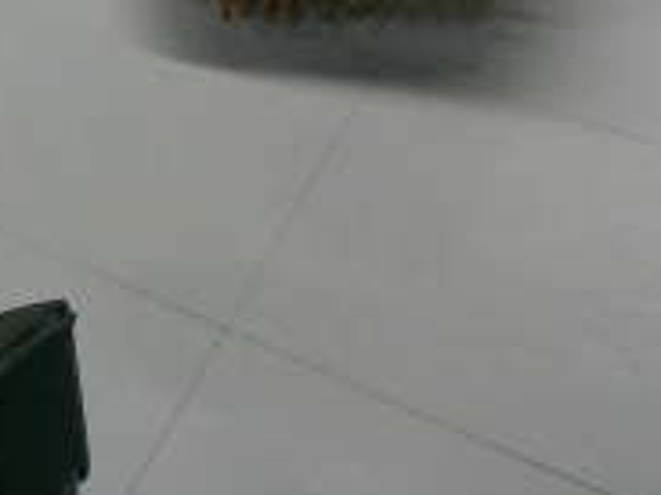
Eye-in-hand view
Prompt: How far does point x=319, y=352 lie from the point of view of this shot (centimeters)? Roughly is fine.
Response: Roughly 19 cm

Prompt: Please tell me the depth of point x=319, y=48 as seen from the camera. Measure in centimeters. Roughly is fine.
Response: Roughly 24 cm

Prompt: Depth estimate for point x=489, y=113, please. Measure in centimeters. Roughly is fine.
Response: Roughly 22 cm

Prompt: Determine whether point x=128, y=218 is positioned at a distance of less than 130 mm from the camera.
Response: No

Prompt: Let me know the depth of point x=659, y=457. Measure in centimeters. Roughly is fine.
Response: Roughly 17 cm

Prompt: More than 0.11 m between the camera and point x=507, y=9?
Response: Yes

